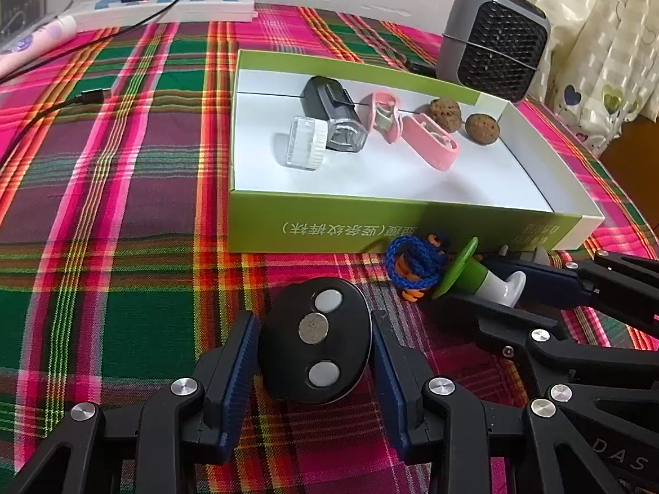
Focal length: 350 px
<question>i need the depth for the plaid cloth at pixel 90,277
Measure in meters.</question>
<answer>0.124 m</answer>
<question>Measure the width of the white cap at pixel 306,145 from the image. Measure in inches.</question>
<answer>0.7 in</answer>
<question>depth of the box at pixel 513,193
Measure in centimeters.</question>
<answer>22.4 cm</answer>
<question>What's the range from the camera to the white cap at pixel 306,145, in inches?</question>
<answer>6.8 in</answer>
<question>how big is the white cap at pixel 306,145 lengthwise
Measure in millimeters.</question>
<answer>27 mm</answer>
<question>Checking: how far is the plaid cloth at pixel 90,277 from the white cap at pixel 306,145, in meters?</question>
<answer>0.120 m</answer>
